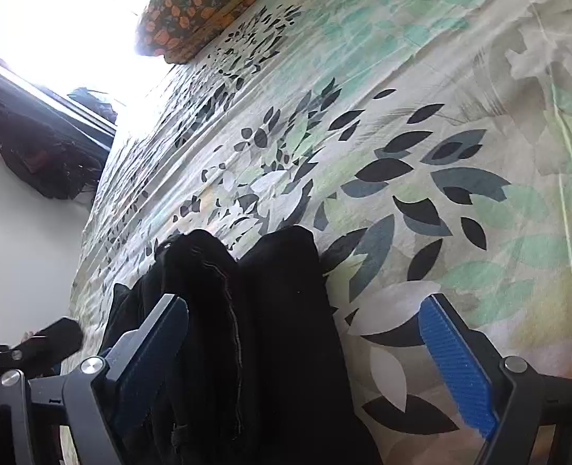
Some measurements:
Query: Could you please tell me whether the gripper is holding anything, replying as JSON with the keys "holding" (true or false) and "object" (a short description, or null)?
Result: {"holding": false, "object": null}
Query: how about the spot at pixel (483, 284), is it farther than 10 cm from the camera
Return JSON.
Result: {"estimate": true}
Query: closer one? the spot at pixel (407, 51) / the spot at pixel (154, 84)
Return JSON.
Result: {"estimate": "spot at pixel (407, 51)"}
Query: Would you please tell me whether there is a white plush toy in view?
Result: No, there is no white plush toy in view.
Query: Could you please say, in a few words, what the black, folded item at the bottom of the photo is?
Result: A piece of black fabric, probably clothing
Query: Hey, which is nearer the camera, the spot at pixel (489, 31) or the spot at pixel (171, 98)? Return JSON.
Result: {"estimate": "spot at pixel (489, 31)"}
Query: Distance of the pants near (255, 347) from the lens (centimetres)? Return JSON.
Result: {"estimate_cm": 18}
